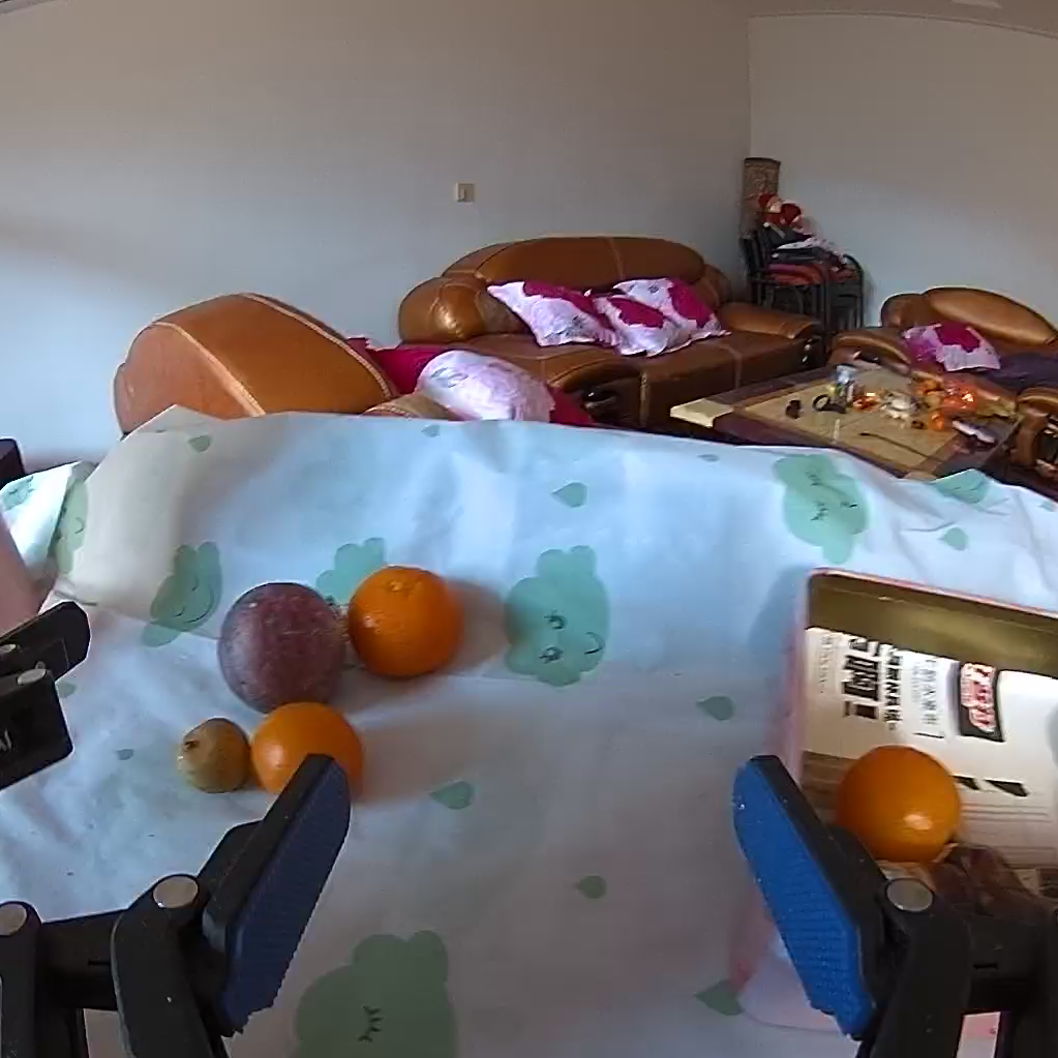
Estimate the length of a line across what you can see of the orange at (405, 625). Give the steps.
Real size ≈ 4.4 cm
Edges: (405, 567), (405, 678)
Size in pixels = 678 - 567 = 111 px
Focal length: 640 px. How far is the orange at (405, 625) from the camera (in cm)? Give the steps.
Depth = focal length × real size / size in pixels = 640 × 4.4 / 111 = 25.4 cm
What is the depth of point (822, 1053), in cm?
11.8
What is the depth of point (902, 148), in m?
2.85
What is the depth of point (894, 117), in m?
2.77
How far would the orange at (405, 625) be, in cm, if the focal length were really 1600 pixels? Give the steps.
Depth = focal length × real size / size in pixels = 1600 × 4.4 / 111 = 63.4 cm
